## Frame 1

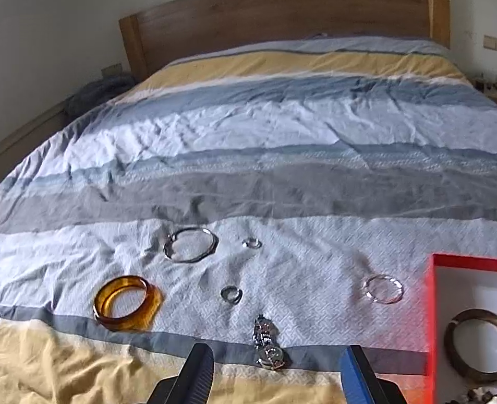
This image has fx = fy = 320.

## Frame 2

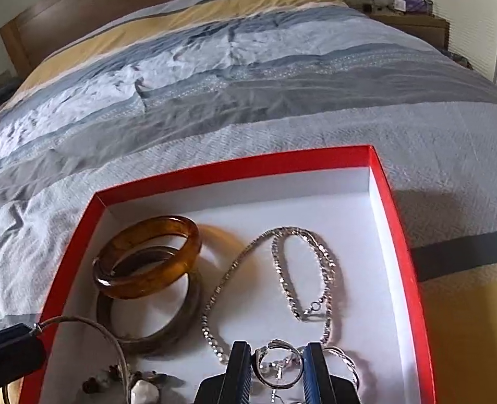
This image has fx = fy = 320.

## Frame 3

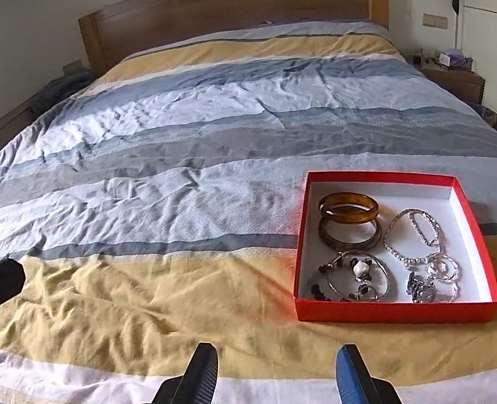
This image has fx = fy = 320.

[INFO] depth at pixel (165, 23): 1703mm
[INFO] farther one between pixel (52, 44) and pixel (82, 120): Pixel (52, 44)
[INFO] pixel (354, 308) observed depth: 259mm
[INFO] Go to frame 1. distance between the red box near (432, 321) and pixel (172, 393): 220mm
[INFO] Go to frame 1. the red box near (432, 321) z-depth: 213mm
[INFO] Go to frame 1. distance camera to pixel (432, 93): 896mm
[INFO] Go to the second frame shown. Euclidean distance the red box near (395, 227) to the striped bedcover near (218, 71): 448mm
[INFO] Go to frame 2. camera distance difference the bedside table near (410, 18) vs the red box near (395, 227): 1061mm
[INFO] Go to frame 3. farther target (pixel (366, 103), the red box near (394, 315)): Pixel (366, 103)
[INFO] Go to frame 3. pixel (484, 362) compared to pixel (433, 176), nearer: Pixel (484, 362)
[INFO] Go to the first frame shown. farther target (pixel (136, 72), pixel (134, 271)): Pixel (136, 72)
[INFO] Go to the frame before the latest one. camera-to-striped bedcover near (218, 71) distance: 508mm
